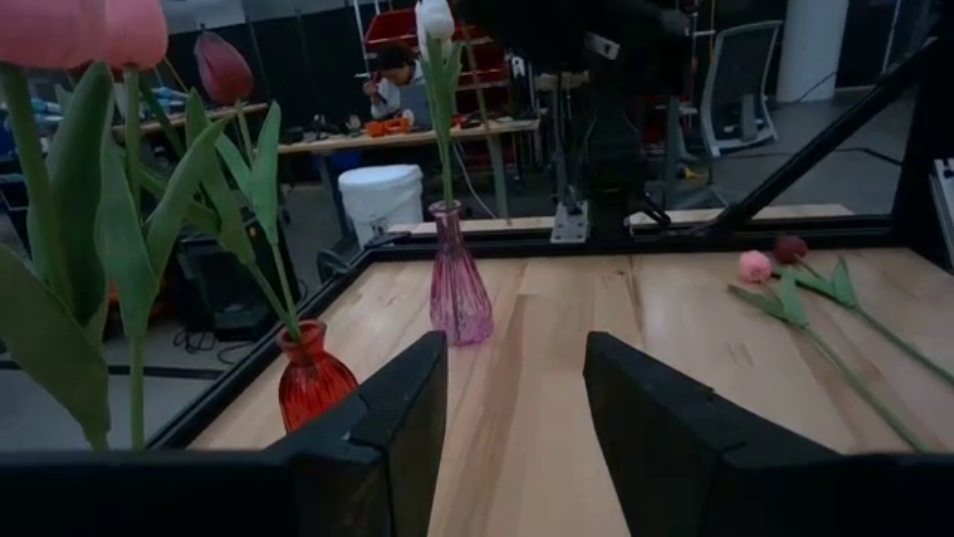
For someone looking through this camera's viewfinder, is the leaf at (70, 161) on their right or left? left
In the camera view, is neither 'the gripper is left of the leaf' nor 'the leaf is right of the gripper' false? no
